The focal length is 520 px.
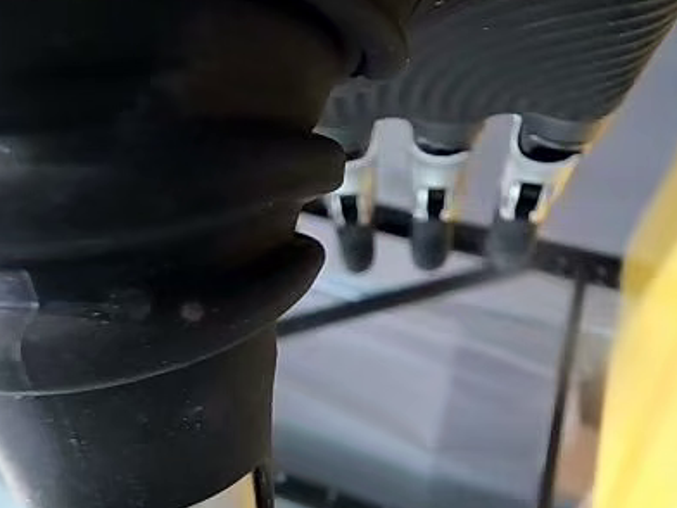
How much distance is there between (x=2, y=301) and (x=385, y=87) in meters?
0.075

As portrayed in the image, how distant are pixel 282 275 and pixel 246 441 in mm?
29

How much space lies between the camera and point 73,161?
5.2cm

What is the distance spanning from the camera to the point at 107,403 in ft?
0.215

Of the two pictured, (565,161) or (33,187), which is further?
(565,161)

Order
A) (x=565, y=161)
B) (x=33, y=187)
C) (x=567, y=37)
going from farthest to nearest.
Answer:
(x=565, y=161), (x=567, y=37), (x=33, y=187)

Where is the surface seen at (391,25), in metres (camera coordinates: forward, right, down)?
(0.069, 0.007, -0.028)

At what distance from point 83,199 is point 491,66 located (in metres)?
0.073

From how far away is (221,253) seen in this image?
0.210ft

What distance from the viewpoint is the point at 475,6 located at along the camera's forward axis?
84mm

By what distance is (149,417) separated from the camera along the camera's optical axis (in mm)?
68

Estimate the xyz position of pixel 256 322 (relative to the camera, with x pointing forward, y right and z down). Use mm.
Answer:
(67, -11, 9)

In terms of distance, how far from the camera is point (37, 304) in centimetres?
5.8

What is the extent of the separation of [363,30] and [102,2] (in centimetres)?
3.1

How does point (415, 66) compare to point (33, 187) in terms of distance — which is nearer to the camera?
point (33, 187)

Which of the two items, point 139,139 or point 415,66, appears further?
point 415,66

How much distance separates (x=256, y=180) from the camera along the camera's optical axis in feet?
0.198

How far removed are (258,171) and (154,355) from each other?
0.024 metres

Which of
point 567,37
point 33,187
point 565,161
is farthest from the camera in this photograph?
point 565,161

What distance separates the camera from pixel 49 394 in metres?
0.063

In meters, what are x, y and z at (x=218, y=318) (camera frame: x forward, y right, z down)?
(0.062, -0.014, 0.008)

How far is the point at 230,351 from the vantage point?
69 mm
